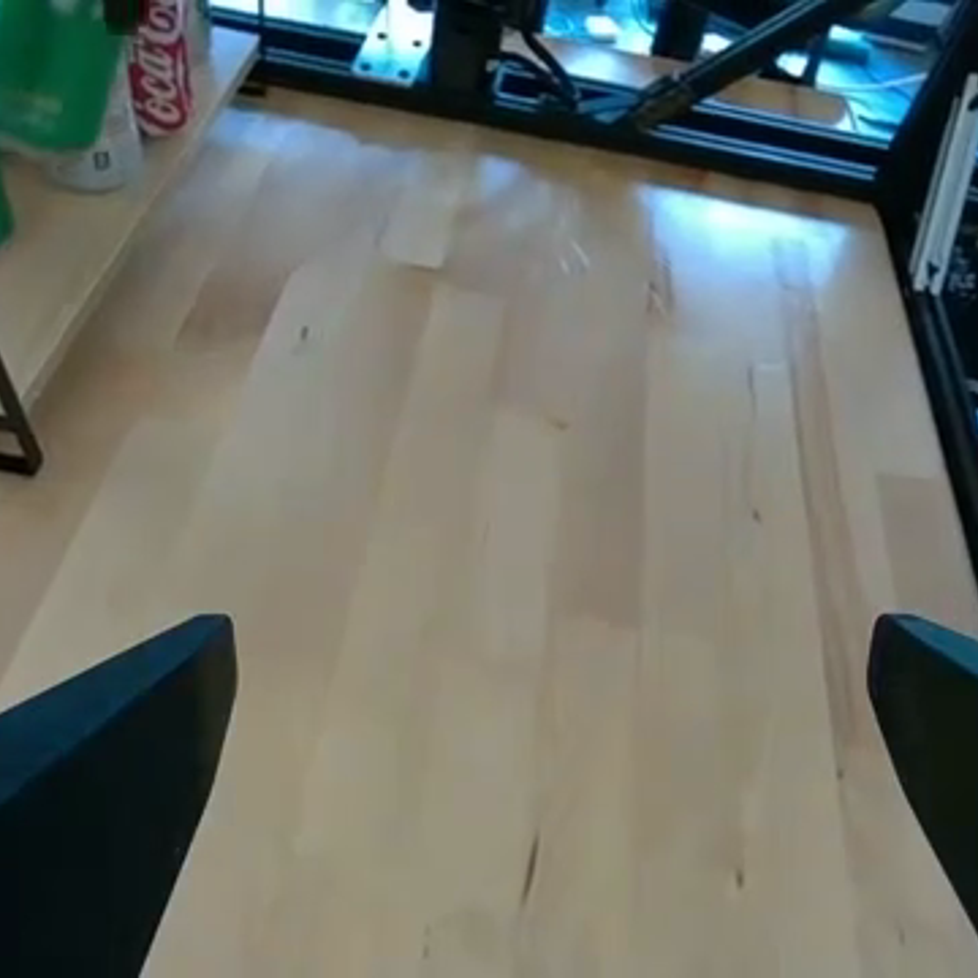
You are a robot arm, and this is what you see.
Query: How far are the pincers' tips from the green can seen at column 39, row 50 in inches? Reply in plain English.
Result: The straight-line distance between the gripper tips and the green can seen at column 39, row 50 is 15.9 inches.
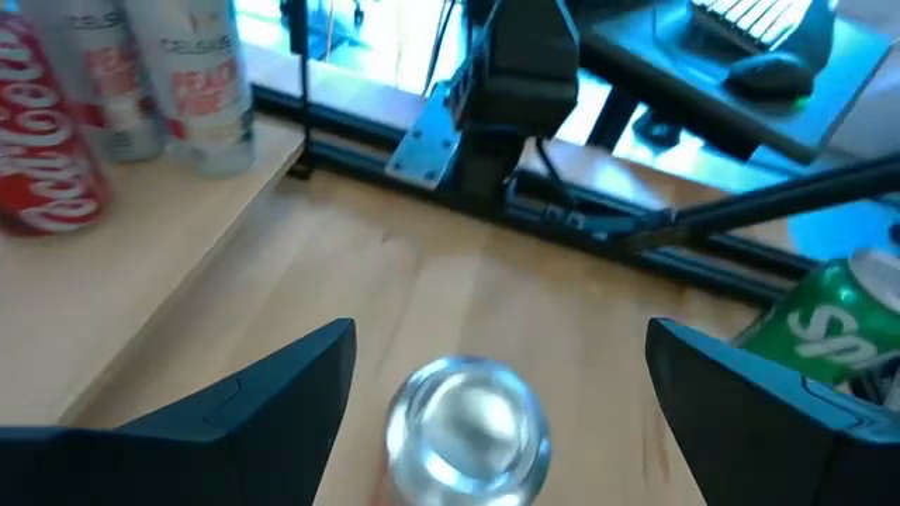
Query: How far are the pincers' tips from the white can seen at column 186, row 30 in inches? Reply in plain English.
Result: The straight-line distance between the gripper tips and the white can seen at column 186, row 30 is 10.3 inches.
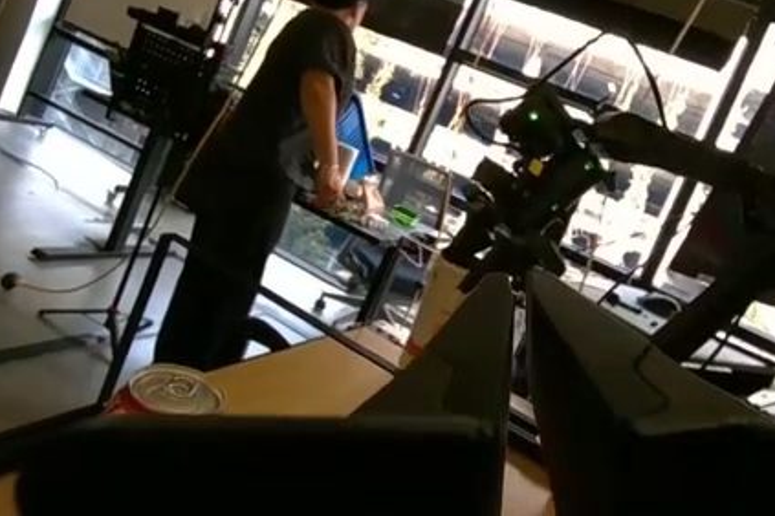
Query: How far are the pincers' tips from the can seen at column 169, row 388 in inches? Reply in plain English.
Result: The straight-line distance between the gripper tips and the can seen at column 169, row 388 is 11.9 inches.
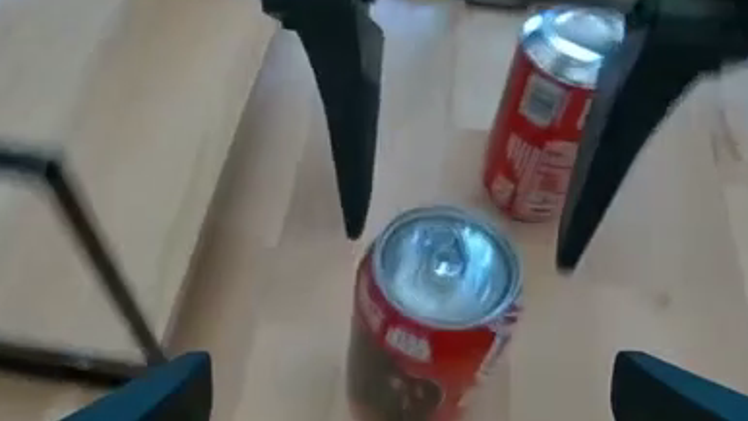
Query: How far are the pincers' tips from the red Coca-Cola can seen at column 570, row 35 in inches? Reply in plain English.
Result: The straight-line distance between the gripper tips and the red Coca-Cola can seen at column 570, row 35 is 10.2 inches.
